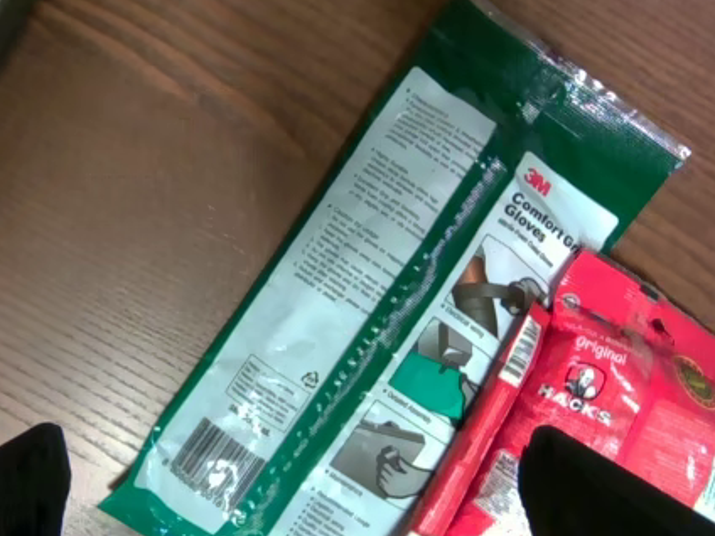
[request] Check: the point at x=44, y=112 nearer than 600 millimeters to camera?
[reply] Yep.
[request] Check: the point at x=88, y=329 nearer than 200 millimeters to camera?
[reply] Nope.
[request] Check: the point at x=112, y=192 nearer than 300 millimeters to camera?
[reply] Yep.
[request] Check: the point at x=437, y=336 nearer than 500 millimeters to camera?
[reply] Yep.
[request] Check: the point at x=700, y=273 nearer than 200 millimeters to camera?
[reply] Nope.
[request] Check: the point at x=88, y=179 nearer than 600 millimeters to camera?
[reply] Yep.
